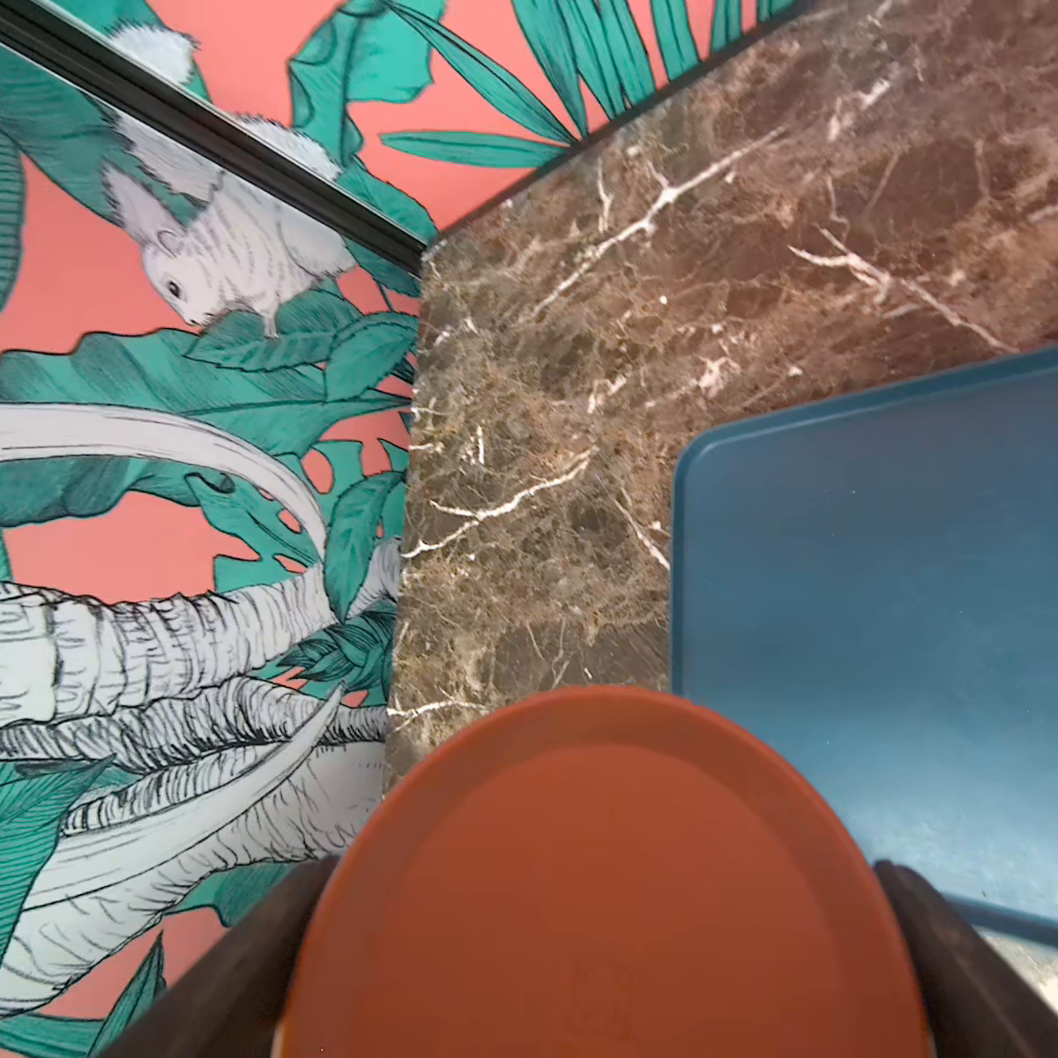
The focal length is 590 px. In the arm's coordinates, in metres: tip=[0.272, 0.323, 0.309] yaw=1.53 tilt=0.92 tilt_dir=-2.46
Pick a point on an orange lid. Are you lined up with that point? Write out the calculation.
Orange lid: at (605, 887)
Spot straight below the gripper: (603, 882)
Error right in the picture ≈ 0.013 m
Error up in the picture ≈ 0.006 m
Picture right, in the arm's axes = (cos(yaw), sin(yaw)) = (cos(1.53), sin(1.53)) = (0.041, 0.999)
Picture up, in the arm's axes = (-sin(yaw), cos(yaw)) = (-0.999, 0.041)
Move = error right × picture right + error up × picture up = 0.013 × (0.041, 0.999) + 0.006 × (-0.999, 0.041) = (-0.005, 0.013) m
Goal = tip + move = (0.272, 0.323) + (-0.005, 0.013) = (0.267, 0.336) m
Distance to move = √((-0.005)² + 0.013²) = 0.014 m
Lined up (within 0.02 m)? 0.014 < 0.02, so yes
